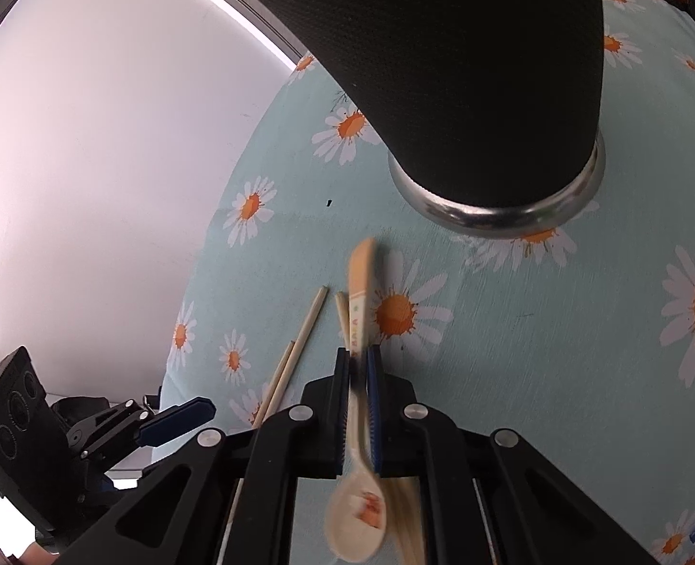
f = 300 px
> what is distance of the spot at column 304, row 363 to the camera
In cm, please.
15.1 cm
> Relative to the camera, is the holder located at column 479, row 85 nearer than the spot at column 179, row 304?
yes
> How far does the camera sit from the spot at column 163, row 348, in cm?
123.6 cm
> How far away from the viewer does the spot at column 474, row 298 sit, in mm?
113 mm
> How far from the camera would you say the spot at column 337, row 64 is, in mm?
67 mm
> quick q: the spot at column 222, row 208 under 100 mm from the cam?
no
